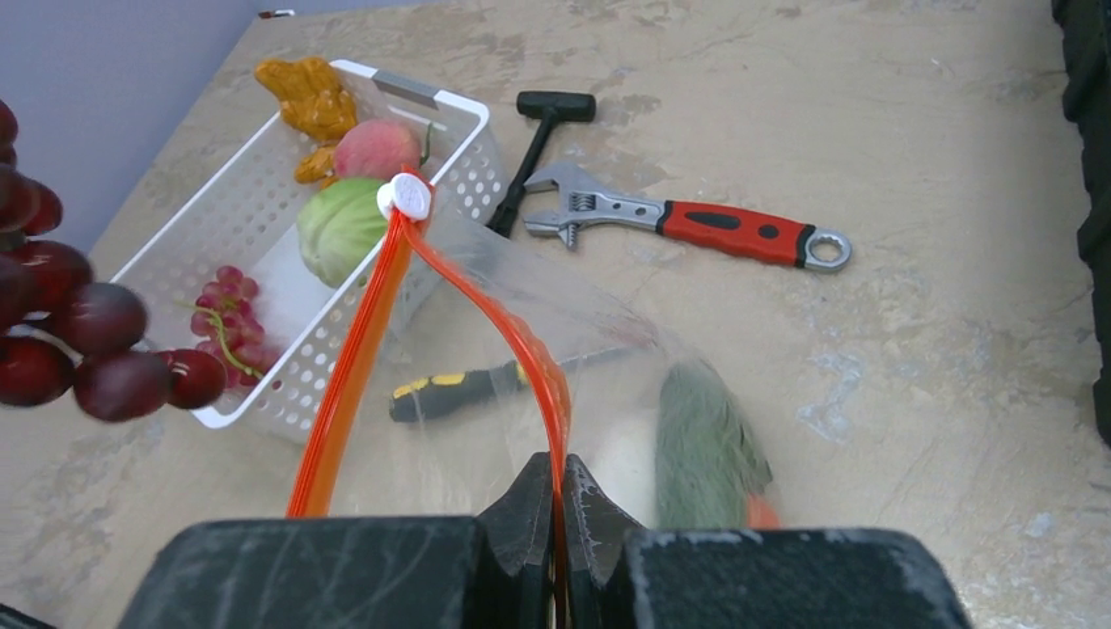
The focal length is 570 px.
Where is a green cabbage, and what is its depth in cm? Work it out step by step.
Pixel: (341, 222)
Edge pixels: (305, 265), (380, 181)
Size in the image = √((380 - 305)² + (265 - 181)²) = 113 px
Physical size ≈ 8.4 cm
Distance = focal length · physical size / size in the image = 570 · 8.4 / 113 = 42.4 cm
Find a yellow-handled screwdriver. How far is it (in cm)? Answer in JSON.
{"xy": [434, 396], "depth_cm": 42.1}
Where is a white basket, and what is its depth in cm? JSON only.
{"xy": [233, 228], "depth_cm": 50.6}
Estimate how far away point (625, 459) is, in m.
0.323
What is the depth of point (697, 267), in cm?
41.7
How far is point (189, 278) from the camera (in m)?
0.488
